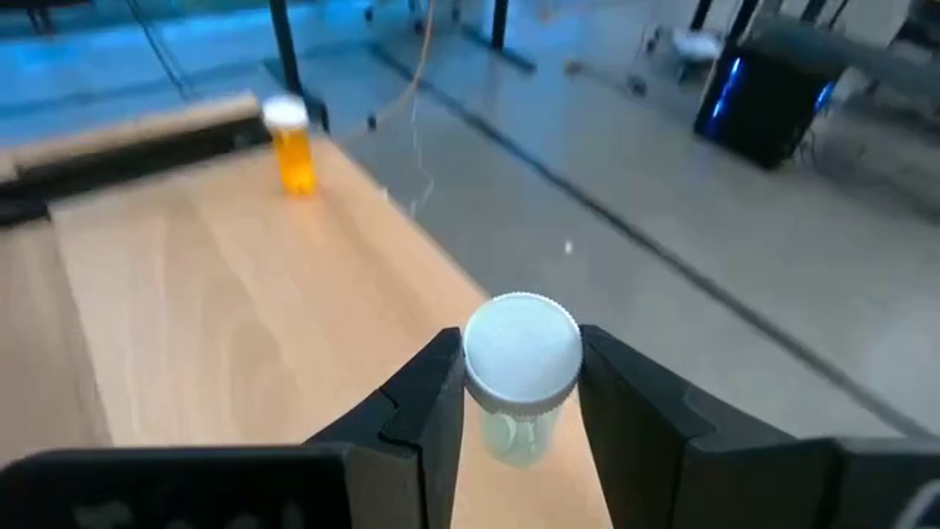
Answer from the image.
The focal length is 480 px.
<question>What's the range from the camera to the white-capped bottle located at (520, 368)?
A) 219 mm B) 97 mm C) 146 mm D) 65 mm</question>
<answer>B) 97 mm</answer>
